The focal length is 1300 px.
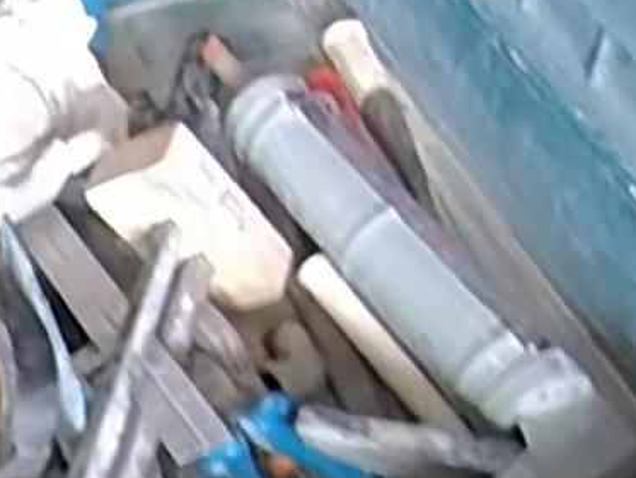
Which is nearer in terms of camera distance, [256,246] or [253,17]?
[256,246]

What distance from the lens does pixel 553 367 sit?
571 millimetres

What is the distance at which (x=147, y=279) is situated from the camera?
1.917 feet

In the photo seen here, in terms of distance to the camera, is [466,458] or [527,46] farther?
[527,46]

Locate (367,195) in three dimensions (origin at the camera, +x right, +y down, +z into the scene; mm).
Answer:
(24, -21, 630)

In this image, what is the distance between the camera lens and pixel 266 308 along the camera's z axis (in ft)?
2.127

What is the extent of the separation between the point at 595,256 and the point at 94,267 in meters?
0.242

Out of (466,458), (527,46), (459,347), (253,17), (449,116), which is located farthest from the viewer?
(253,17)

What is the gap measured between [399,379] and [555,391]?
0.259 ft

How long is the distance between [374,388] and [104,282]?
0.138 m

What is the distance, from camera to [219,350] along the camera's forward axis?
1.955ft

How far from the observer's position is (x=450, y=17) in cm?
69.7

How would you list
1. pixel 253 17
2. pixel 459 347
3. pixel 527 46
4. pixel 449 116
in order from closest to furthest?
1. pixel 459 347
2. pixel 527 46
3. pixel 449 116
4. pixel 253 17

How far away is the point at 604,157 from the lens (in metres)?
0.605

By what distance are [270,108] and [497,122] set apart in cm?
11.6

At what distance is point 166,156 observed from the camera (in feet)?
1.930

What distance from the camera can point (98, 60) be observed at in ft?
2.422

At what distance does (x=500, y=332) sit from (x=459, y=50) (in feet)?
0.589

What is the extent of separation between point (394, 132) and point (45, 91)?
0.636 ft

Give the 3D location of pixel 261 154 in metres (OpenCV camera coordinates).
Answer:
(-0.030, -0.044, 0.677)

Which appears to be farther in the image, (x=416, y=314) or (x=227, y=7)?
(x=227, y=7)

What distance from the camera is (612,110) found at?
2.028 feet

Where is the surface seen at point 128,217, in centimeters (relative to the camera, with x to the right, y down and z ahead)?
(-8.9, -1.0, 60.1)
